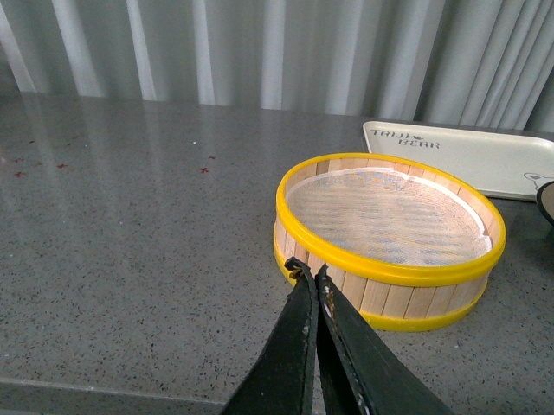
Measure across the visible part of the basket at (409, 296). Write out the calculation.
True size ≈ 20.9 cm
Edge pixels: (279, 185), (485, 288)
Size in pixels = √((485 - 279)² + (288 - 185)²) = 230 px
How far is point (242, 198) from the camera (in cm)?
45.2
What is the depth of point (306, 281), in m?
0.092
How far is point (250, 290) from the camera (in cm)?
31.6
